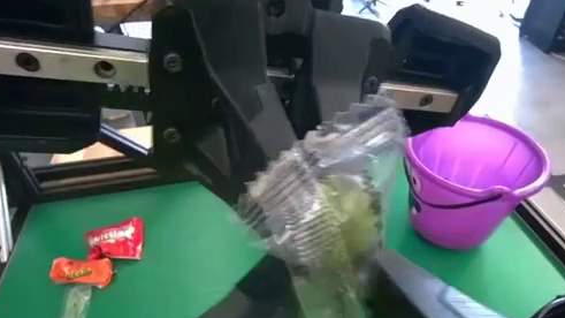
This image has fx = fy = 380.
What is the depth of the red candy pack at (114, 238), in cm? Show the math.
True size: about 7.5 cm
Opposite edges: (85, 238), (143, 238)
Apparent size = 143 - 85 = 58 px
Distance from the camera = focal length * true size / apparent size = 380 * 7.5 / 58 = 49.1 cm
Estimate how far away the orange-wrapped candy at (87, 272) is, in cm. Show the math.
True size: about 7.6 cm
Opposite edges: (51, 271), (113, 273)
Apparent size = sqrt((113 - 51)^2 + (273 - 271)^2) = 62 px
Distance from the camera = focal length * true size / apparent size = 380 * 7.6 / 62 = 46.6 cm
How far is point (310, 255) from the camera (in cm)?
7.7
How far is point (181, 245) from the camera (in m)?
0.515
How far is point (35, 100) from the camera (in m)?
0.127
